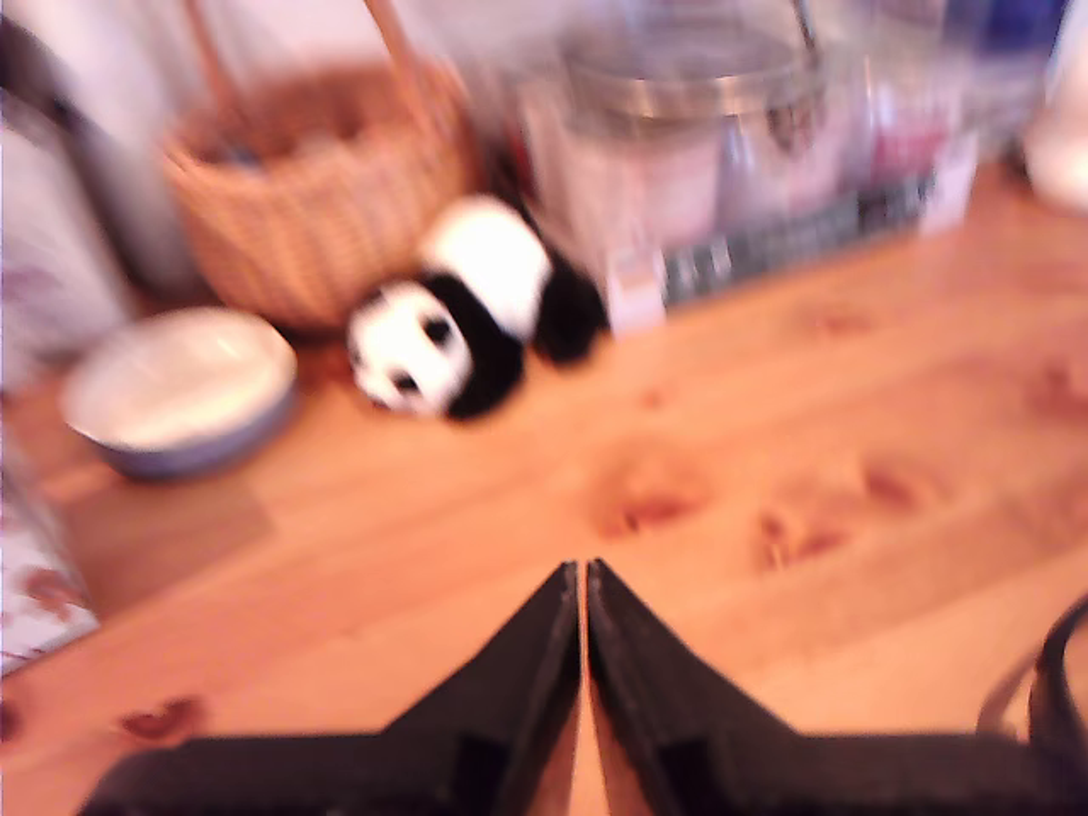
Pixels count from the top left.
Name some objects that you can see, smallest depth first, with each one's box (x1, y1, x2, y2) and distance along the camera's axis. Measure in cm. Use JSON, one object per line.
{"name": "white box", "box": [0, 442, 99, 675], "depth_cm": 34.1}
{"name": "wicker basket", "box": [165, 0, 479, 330], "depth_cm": 44.9}
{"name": "panda plush toy", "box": [347, 196, 605, 420], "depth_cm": 45.2}
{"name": "white bowl", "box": [61, 308, 298, 478], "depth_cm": 46.3}
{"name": "glass jar", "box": [568, 17, 867, 235], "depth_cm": 47.7}

